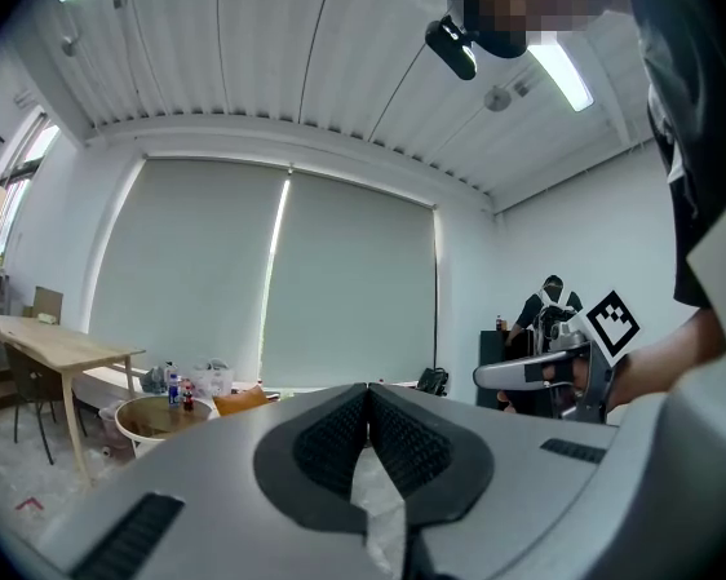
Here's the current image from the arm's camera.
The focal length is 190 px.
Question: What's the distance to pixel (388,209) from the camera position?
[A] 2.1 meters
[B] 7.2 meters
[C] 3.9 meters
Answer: A

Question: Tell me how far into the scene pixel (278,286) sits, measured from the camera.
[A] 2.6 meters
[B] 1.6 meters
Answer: B

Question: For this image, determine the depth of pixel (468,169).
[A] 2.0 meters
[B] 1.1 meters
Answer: A

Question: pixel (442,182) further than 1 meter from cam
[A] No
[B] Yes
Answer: B

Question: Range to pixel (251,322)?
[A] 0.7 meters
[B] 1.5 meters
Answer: B

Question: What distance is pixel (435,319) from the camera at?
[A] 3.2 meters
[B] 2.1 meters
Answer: B

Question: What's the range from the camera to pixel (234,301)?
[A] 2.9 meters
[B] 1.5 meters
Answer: B

